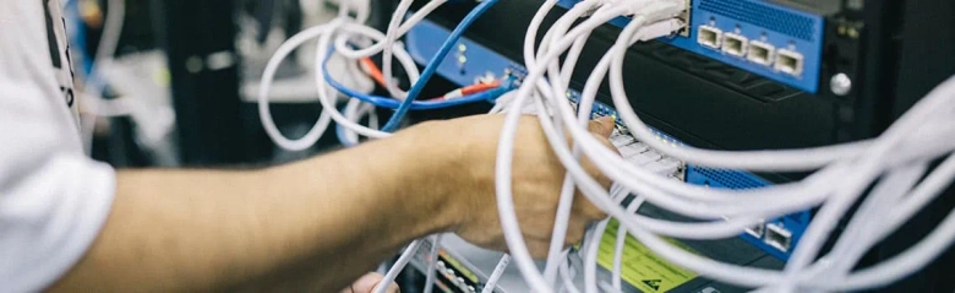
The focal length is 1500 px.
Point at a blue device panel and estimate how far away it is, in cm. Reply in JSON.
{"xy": [498, 64], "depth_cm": 118.1}
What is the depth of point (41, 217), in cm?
82.6
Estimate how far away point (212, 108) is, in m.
1.562
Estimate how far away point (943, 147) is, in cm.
81.9
